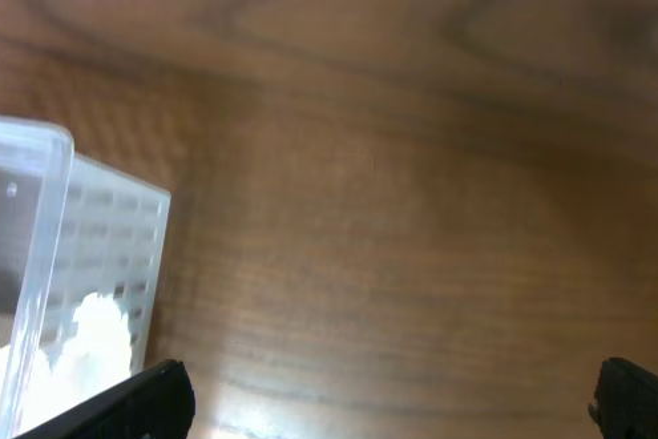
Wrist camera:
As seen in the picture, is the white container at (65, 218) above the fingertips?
yes

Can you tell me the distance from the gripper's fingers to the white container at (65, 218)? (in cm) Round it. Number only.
14

